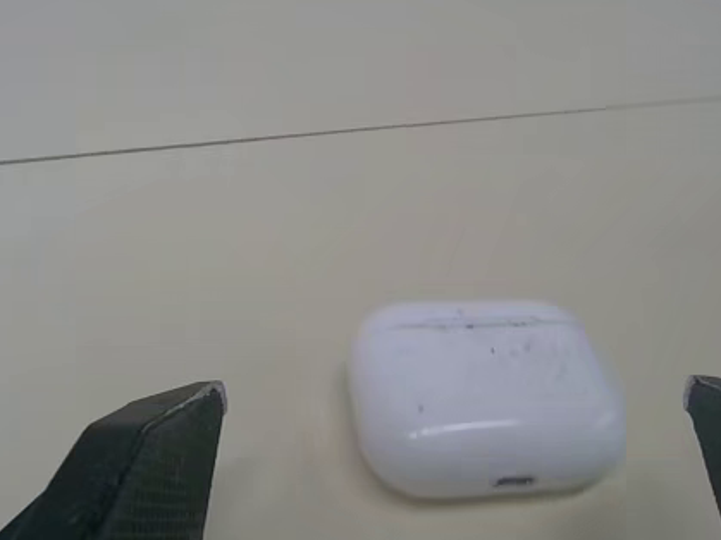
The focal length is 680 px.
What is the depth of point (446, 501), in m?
0.134
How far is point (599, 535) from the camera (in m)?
0.129
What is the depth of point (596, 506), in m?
0.136
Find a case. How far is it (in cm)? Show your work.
Pixel: (486, 394)
Opposite edges: (351, 400), (622, 400)
Apparent size = 622 - 351 = 271 px
Real size: about 5.4 cm
Distance = focal length * real size / apparent size = 680 * 5.4 / 271 = 13.5 cm
